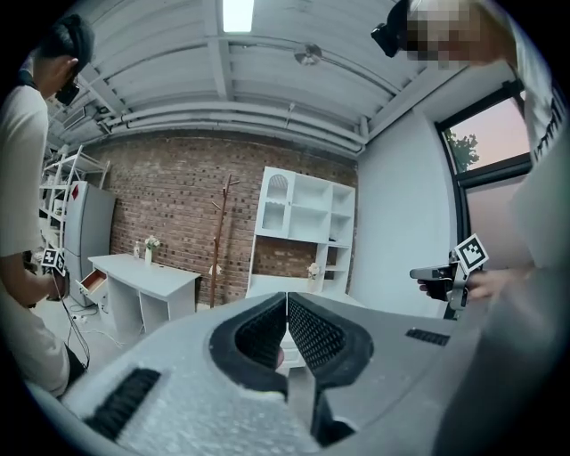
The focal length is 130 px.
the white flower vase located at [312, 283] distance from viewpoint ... 124.4cm
